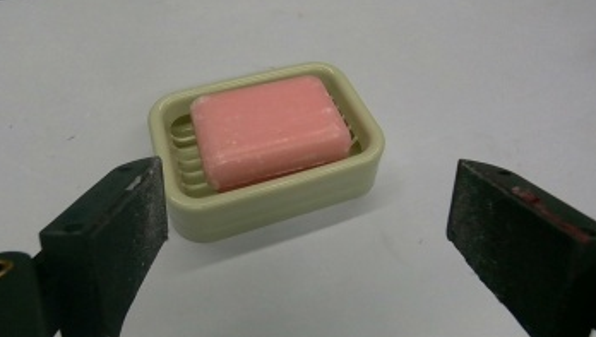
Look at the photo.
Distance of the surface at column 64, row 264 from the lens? 6.2 cm
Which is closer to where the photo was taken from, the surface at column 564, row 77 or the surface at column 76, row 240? the surface at column 76, row 240
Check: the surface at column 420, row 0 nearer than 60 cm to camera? yes
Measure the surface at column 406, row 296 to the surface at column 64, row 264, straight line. 16.6 cm
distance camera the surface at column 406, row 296 19.1 cm
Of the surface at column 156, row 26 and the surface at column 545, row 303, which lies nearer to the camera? the surface at column 545, row 303
